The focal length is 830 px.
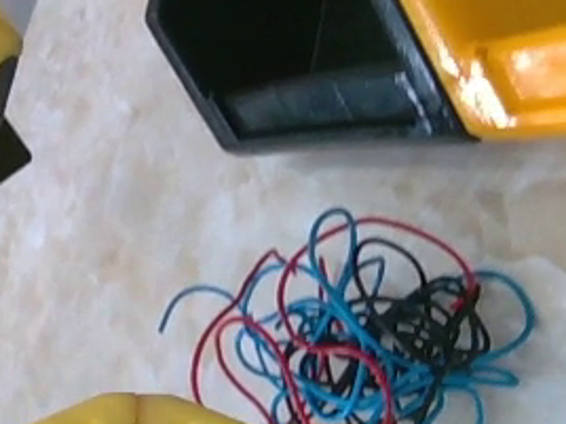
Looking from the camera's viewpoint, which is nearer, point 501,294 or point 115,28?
point 501,294

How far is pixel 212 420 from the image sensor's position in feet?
0.278

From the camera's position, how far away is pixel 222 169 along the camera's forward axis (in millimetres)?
389

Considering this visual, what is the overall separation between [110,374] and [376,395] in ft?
0.693

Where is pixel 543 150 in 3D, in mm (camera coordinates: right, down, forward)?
(76, -19, 262)

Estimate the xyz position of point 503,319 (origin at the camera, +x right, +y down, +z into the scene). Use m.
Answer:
(0.063, 0.030, 0.260)

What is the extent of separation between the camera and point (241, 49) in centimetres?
33.6

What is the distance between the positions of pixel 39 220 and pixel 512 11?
1.256ft

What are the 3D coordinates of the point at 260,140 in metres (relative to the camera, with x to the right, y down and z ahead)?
(-0.009, -0.027, 0.315)

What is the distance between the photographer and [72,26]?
1.908ft

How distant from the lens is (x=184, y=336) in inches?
14.95

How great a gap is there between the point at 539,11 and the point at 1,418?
40.7cm

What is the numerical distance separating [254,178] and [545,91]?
0.170 meters

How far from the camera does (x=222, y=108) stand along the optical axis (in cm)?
32.1

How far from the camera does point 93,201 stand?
485 mm

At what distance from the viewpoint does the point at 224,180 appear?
0.386 m

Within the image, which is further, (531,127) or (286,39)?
(286,39)

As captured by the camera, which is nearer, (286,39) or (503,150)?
(503,150)

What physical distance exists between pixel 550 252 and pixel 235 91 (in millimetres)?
127

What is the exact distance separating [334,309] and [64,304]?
270mm

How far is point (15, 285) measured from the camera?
54.5 cm

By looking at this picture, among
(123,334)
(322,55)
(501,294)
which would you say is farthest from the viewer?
(123,334)

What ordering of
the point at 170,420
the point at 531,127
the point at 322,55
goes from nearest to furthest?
the point at 170,420 → the point at 531,127 → the point at 322,55
